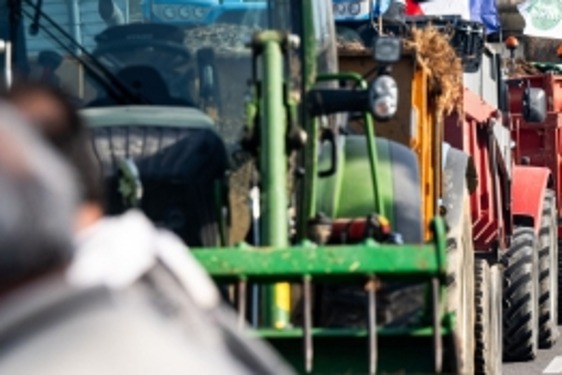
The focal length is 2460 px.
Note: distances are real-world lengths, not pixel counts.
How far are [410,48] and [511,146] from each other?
178 inches

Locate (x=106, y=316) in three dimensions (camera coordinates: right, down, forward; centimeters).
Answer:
(-18, 13, 254)

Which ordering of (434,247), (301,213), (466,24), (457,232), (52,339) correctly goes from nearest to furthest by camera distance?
(52,339), (434,247), (301,213), (457,232), (466,24)

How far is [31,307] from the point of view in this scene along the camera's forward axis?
98.3 inches

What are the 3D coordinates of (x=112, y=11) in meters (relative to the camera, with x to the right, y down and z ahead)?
(-0.64, -0.67, 9.45)

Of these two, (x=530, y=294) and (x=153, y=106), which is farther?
(x=530, y=294)

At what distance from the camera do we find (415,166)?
10.7 metres

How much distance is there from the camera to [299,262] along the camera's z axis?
26.8 ft

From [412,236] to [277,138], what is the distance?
1183mm

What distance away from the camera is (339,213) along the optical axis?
10162 millimetres

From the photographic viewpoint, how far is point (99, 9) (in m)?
9.49

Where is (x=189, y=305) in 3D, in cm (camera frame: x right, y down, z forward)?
(-13, 17, 359)

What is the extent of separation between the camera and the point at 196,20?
30.8 ft

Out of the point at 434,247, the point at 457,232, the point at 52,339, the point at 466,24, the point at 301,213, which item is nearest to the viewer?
the point at 52,339

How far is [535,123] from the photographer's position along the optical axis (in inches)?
850

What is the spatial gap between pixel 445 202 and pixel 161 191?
5.46 meters

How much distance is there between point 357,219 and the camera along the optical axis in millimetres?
9870

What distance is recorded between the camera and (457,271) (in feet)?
35.6

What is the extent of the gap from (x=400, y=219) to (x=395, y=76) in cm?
489

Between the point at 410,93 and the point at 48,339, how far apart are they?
12.4 m

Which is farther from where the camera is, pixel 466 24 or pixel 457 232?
pixel 466 24

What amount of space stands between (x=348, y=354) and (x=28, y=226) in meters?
5.76
